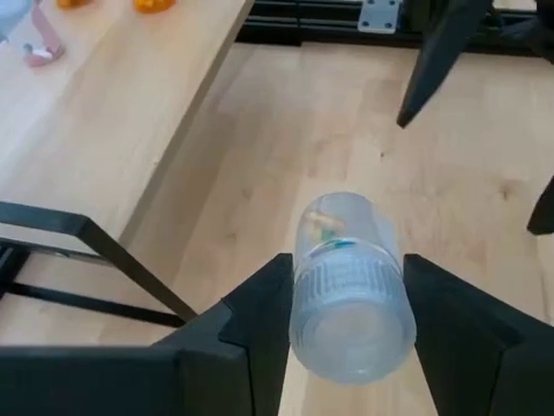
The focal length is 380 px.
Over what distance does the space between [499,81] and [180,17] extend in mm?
371

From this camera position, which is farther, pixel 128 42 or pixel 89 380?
pixel 128 42

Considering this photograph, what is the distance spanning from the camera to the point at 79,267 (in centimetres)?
38.4

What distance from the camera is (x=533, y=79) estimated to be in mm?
429

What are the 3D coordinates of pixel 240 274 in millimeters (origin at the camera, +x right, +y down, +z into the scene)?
(-33, 62, 353)

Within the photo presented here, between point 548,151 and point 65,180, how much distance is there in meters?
0.443

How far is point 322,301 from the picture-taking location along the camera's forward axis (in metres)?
0.090

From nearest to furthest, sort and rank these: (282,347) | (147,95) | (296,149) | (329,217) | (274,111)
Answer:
(282,347)
(329,217)
(147,95)
(296,149)
(274,111)

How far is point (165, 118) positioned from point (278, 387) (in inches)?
8.60

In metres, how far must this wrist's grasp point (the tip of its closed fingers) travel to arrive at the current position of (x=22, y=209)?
0.168

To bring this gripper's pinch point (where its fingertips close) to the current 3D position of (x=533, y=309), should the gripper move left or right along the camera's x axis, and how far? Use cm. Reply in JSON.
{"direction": "right", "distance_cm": 19.6}

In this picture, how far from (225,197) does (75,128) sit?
16.3cm

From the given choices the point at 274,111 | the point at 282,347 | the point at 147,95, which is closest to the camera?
the point at 282,347

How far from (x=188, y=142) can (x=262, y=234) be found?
0.159 meters

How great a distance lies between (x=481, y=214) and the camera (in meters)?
0.347

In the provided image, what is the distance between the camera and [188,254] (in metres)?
0.373

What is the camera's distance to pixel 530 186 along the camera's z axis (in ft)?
1.160

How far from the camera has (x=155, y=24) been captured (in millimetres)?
327

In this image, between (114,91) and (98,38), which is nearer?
(114,91)

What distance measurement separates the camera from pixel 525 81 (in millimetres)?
429

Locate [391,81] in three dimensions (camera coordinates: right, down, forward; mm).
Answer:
(146, -160, 461)

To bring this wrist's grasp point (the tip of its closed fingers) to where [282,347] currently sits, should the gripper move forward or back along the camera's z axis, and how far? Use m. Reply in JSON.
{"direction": "back", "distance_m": 0.021}

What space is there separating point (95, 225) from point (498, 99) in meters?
0.441

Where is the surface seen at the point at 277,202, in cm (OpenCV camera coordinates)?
(0.2, -0.5, 38.9)

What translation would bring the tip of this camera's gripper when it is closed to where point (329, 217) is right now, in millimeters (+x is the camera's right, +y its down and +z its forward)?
(-4, -17, 11)

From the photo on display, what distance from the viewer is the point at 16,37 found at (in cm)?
29.4
